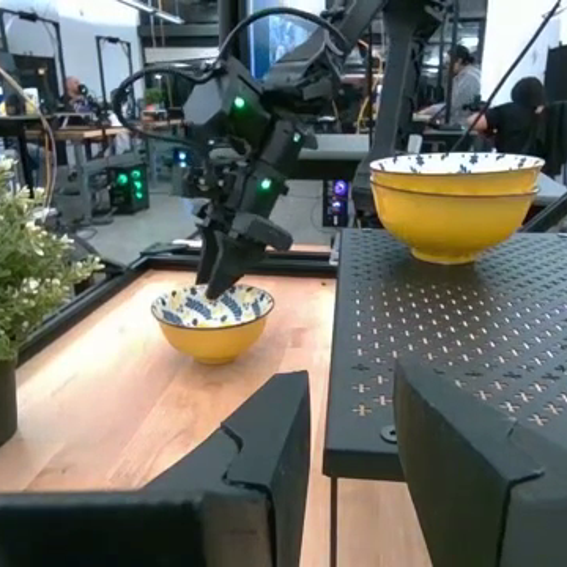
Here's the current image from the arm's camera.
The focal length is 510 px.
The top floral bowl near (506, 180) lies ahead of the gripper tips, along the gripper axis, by 264 mm.
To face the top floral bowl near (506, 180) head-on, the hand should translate 134 mm to the right and 5 mm up.
